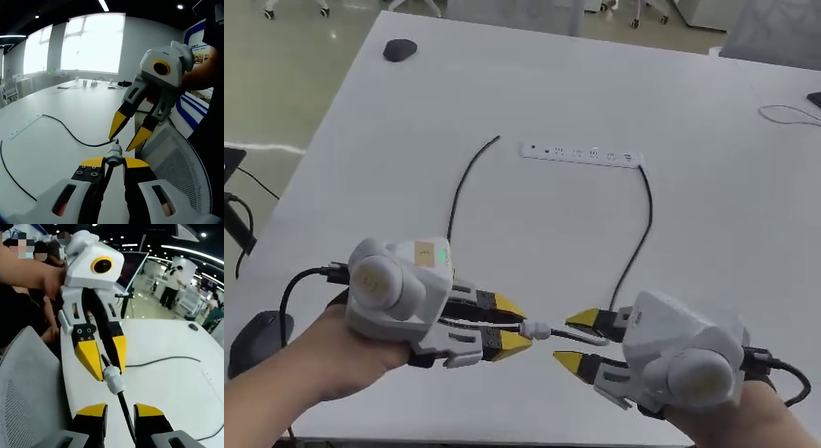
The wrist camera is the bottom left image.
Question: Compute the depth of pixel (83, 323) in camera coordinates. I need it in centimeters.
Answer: 14 centimeters

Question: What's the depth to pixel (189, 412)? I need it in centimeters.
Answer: 26 centimeters

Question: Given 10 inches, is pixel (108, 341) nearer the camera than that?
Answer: yes

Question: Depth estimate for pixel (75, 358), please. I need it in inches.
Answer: 15 inches

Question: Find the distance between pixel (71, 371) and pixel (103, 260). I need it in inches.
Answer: 13 inches

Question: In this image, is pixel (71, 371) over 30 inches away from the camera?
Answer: no

